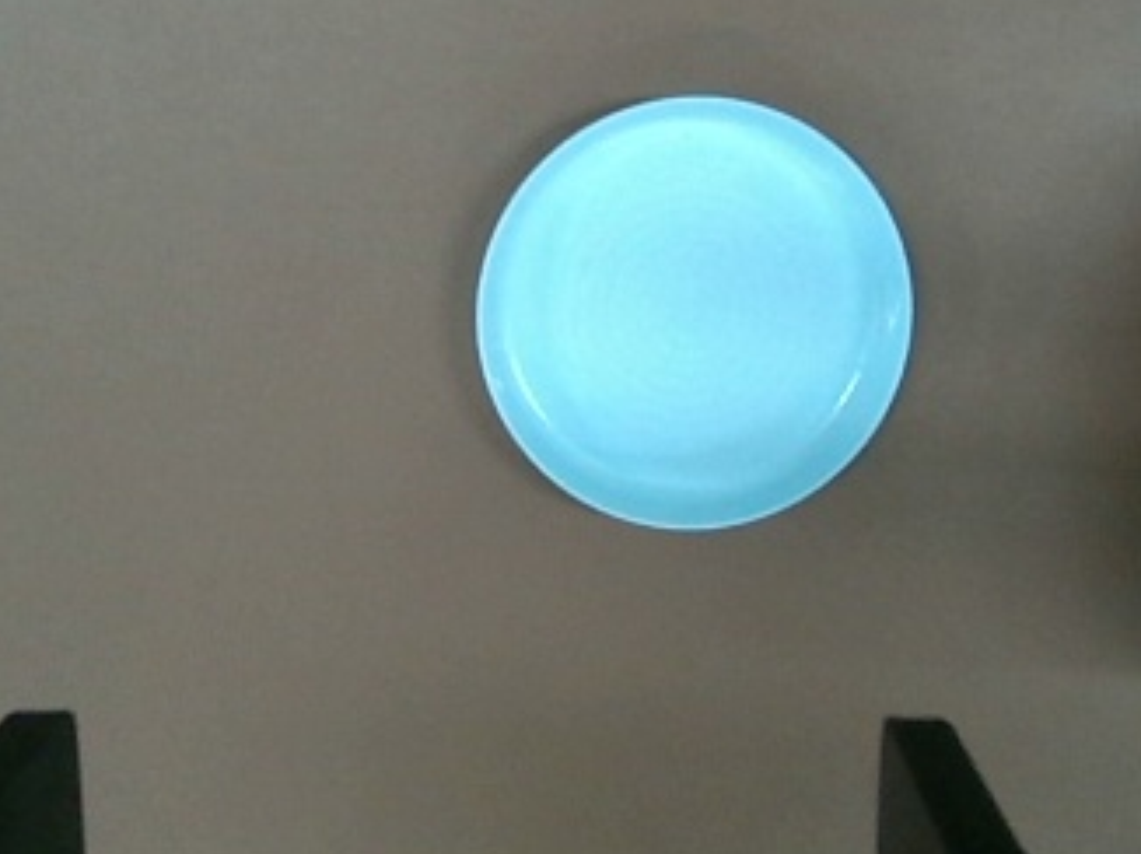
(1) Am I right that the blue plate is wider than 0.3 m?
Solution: no
